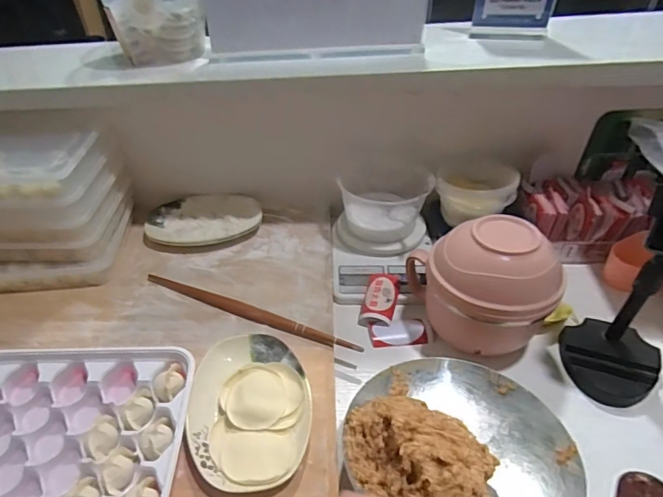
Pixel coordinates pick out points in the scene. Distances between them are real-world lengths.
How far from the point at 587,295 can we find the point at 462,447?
377mm

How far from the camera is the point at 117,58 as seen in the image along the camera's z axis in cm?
72.9

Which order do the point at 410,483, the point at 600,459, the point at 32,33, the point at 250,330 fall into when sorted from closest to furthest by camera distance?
the point at 410,483
the point at 600,459
the point at 250,330
the point at 32,33

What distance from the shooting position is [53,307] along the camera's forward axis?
24.91 inches

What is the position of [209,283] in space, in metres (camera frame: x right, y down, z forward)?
(-0.187, 0.054, 0.678)

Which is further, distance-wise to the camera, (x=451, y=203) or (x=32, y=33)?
(x=32, y=33)

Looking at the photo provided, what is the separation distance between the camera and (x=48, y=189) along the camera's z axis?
58.6cm

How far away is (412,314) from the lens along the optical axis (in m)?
0.667

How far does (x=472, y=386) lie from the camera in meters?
0.538

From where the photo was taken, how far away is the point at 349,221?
0.753m

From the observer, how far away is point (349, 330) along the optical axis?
64.9 centimetres

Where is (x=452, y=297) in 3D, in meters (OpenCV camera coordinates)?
(0.143, 0.061, 0.571)

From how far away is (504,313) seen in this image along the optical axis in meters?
0.558

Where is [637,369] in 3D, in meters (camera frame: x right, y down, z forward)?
(0.355, 0.145, 0.576)

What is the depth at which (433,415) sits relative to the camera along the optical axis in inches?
18.18

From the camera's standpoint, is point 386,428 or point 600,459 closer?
point 386,428

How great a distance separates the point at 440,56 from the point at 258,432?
1.766 ft

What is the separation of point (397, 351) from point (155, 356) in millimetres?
316

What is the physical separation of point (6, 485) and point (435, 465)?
1.436 feet

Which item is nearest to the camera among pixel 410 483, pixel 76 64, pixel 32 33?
pixel 410 483

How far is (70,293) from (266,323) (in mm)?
310

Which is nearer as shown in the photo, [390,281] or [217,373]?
[217,373]

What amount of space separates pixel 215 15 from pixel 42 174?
31.9 centimetres
